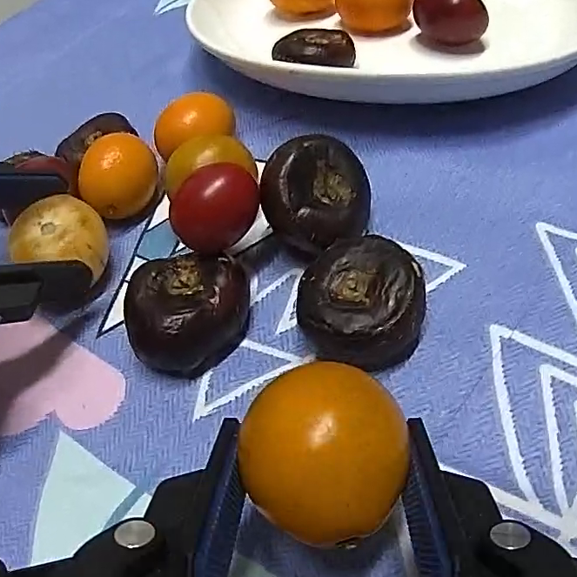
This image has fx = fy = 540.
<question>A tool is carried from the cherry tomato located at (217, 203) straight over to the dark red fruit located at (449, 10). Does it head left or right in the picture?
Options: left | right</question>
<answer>right</answer>
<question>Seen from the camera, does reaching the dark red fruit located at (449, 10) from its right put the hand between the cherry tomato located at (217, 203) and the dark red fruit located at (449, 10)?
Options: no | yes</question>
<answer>no</answer>
